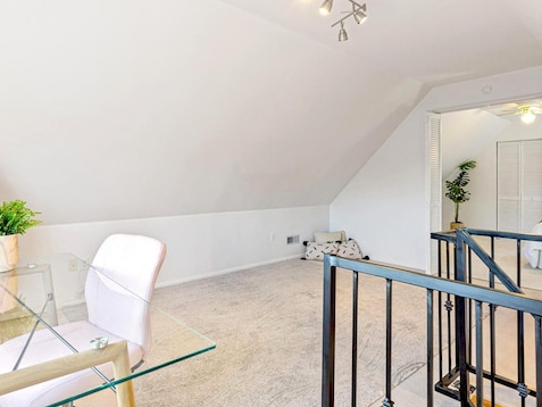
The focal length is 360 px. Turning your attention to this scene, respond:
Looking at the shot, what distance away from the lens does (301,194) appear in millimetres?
5070

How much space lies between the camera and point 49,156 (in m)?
2.57

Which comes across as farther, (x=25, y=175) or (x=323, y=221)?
(x=323, y=221)

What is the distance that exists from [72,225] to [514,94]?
4.61 meters

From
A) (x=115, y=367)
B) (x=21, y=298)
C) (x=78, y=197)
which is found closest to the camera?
(x=115, y=367)

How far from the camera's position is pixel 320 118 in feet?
12.8

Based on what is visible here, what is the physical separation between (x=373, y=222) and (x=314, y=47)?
9.80ft

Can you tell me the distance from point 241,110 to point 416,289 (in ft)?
8.47

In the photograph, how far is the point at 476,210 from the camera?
24.9 feet

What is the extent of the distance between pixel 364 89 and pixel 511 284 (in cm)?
268

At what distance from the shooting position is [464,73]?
12.8 ft

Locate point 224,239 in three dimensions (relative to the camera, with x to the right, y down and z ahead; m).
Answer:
(-0.59, 0.44, 4.43)

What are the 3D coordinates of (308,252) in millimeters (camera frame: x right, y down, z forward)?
(518, 699, 5195)

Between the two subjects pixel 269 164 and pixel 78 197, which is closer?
pixel 78 197

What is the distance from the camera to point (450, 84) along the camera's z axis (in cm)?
433

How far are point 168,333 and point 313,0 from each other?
2.12 meters

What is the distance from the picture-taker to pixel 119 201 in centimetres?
330

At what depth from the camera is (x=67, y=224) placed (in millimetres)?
3150

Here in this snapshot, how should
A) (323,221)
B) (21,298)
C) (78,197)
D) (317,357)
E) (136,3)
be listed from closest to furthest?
(21,298), (136,3), (317,357), (78,197), (323,221)

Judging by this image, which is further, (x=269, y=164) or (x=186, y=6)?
(x=269, y=164)

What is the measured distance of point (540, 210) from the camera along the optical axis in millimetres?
6591

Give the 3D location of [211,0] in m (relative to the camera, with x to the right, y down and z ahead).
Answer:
(-0.38, -1.29, 2.20)

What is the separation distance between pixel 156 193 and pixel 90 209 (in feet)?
2.04
